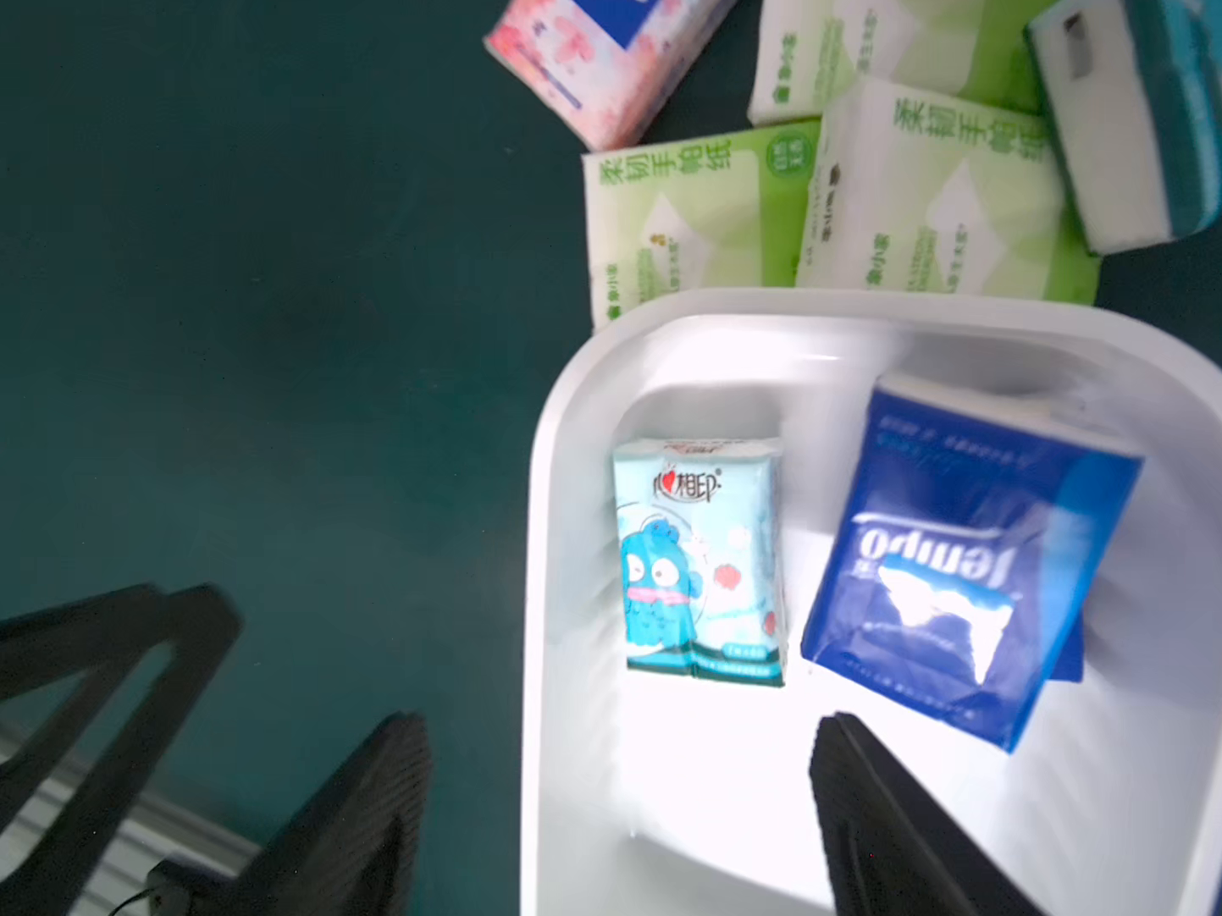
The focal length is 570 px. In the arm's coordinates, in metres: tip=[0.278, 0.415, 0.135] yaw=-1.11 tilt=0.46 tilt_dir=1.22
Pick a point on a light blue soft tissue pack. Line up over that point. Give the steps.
Light blue soft tissue pack: at (699, 560)
Where the gripper would land: (708, 572)
Error right in the picture ~ -0.004 m
Error up in the picture ~ 0.004 m
Picture right, in the arm's axes = (cos(yaw), sin(yaw)) = (cos(-1.11), sin(-1.11)) = (0.445, -0.896)
Picture up, in the arm's axes = (-sin(yaw), cos(yaw)) = (0.896, 0.445)
Move = error right * picture right + error up * picture up = -0.004 * (0.445, -0.896) + 0.004 * (0.896, 0.445) = (0.002, 0.005) m
Target = tip + move = (0.278, 0.415) + (0.002, 0.005) = (0.280, 0.420) m
Length of the move = sqrt(0.002**2 + 0.005**2) = 0.005 m
Lined up to begin with (within 0.02 m)? 0.005 < 0.02, so yes
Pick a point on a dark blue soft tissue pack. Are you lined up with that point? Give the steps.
Dark blue soft tissue pack: at (954, 567)
Where the gripper would land: (708, 572)
Error right in the picture ~ 0.060 m
Error up in the picture ~ 0.016 m
Picture right, in the arm's axes = (cos(yaw), sin(yaw)) = (cos(-1.11), sin(-1.11)) = (0.445, -0.896)
Picture up, in the arm's axes = (-sin(yaw), cos(yaw)) = (0.896, 0.445)
Move = error right * picture right + error up * picture up = 0.060 * (0.445, -0.896) + 0.016 * (0.896, 0.445) = (0.041, -0.047) m
Target = tip + move = (0.278, 0.415) + (0.041, -0.047) = (0.319, 0.368) m
Length of the move = sqrt(0.041**2 + (-0.047)**2) = 0.062 m
Lined up (within 0.02 m)? 0.062 >= 0.02, so no
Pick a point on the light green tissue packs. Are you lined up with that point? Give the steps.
Light green tissue packs: at (673, 217)
Where the gripper would land: (708, 572)
Error right in the picture ~ -0.015 m
Error up in the picture ~ 0.100 m
Picture right, in the arm's axes = (cos(yaw), sin(yaw)) = (cos(-1.11), sin(-1.11)) = (0.445, -0.896)
Picture up, in the arm's axes = (-sin(yaw), cos(yaw)) = (0.896, 0.445)
Move = error right * picture right + error up * picture up = -0.015 * (0.445, -0.896) + 0.100 * (0.896, 0.445) = (0.083, 0.058) m
Target = tip + move = (0.278, 0.415) + (0.083, 0.058) = (0.361, 0.473) m
Length of the move = sqrt(0.083**2 + 0.058**2) = 0.101 m
Lined up (within 0.02 m)? 0.101 >= 0.02, so no
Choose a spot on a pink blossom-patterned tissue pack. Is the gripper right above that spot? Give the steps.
Pink blossom-patterned tissue pack: at (611, 22)
Where the gripper would land: (708, 572)
Error right in the picture ~ -0.034 m
Error up in the picture ~ 0.152 m
Picture right, in the arm's axes = (cos(yaw), sin(yaw)) = (cos(-1.11), sin(-1.11)) = (0.445, -0.896)
Picture up, in the arm's axes = (-sin(yaw), cos(yaw)) = (0.896, 0.445)
Move = error right * picture right + error up * picture up = -0.034 * (0.445, -0.896) + 0.152 * (0.896, 0.445) = (0.121, 0.098) m
Target = tip + move = (0.278, 0.415) + (0.121, 0.098) = (0.399, 0.513) m
Length of the move = sqrt(0.121**2 + 0.098**2) = 0.156 m
Lined up (within 0.02 m)? 0.156 >= 0.02, so no
